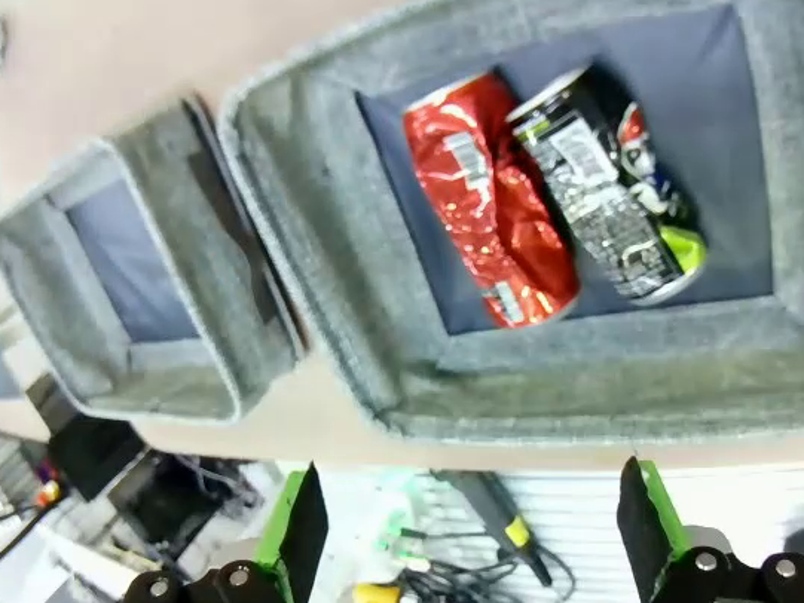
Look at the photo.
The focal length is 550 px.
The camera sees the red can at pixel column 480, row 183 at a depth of 24.6 centimeters.
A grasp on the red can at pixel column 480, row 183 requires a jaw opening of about 4.9 centimeters.
